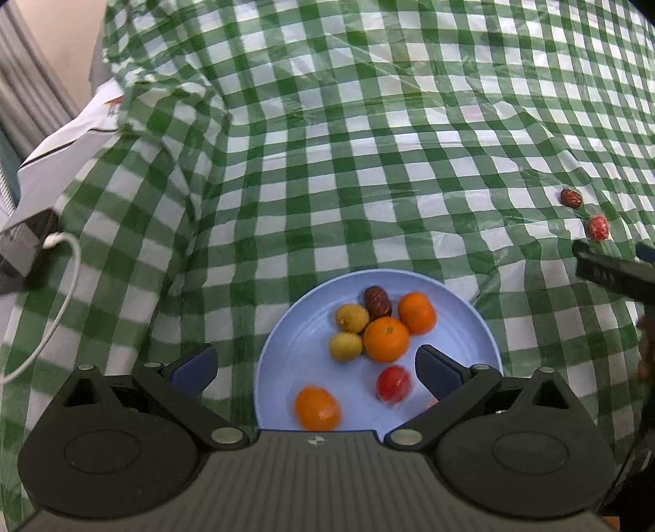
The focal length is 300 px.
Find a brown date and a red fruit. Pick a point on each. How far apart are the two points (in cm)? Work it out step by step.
Brown date: at (378, 302), depth: about 25.7 cm
Red fruit: at (393, 384), depth: about 21.1 cm
Difference across the image: about 5.8 cm
Depth difference = 25.7 - 21.1 = 4.6 cm
Total distance = sqrt(difference across the image^2 + depth difference^2) = sqrt(5.8^2 + 4.6^2) = 7.4 cm
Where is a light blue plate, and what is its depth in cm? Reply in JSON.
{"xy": [463, 311], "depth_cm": 23.9}
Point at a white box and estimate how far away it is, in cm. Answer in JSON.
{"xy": [74, 152], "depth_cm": 24.4}
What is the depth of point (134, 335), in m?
0.22
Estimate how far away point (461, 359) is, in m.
0.23
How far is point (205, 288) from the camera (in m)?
0.31
